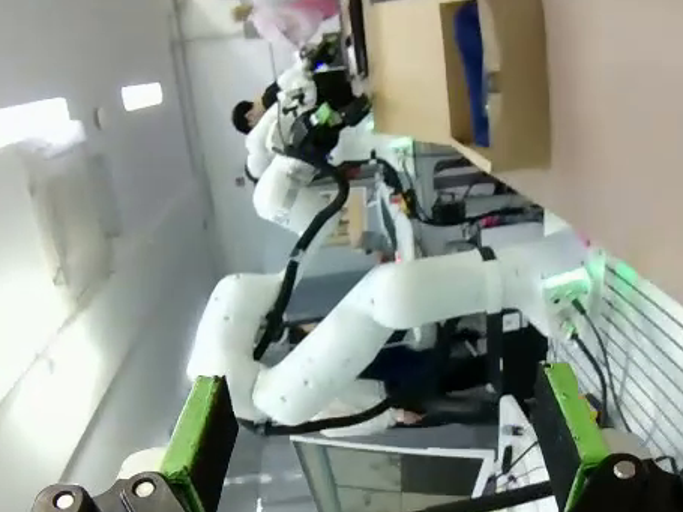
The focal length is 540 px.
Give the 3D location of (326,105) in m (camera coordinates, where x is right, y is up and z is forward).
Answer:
(-0.028, 0.277, 0.982)

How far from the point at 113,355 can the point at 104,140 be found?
1429 mm

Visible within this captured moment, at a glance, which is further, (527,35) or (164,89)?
(164,89)

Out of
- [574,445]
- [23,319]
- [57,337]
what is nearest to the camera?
[574,445]

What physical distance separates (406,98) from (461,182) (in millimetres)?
1674

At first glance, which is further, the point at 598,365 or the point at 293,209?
the point at 293,209

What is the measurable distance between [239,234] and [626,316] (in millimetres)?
5767

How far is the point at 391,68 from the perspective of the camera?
3.020 ft

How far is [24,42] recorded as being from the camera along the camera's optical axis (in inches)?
93.38

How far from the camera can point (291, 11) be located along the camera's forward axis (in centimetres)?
415.3

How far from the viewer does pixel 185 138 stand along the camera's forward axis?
209.96 inches

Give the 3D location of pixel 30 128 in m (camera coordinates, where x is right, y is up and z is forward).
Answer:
(-1.616, 0.651, 2.465)

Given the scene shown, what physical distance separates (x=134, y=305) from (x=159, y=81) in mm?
2139

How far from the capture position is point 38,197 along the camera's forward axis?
253.0 cm

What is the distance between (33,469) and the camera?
7.118ft

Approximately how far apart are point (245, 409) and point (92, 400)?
7.888ft

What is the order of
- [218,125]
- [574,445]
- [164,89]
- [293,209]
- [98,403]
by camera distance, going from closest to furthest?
1. [574,445]
2. [293,209]
3. [98,403]
4. [164,89]
5. [218,125]

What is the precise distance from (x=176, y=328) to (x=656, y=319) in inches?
172.09

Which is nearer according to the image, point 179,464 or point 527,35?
point 179,464

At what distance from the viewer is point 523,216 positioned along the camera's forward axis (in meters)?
2.666

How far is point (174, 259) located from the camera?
470.0 cm

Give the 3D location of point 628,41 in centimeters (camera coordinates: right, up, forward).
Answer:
(27.1, 20.1, 43.8)

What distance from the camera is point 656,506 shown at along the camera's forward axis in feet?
0.275
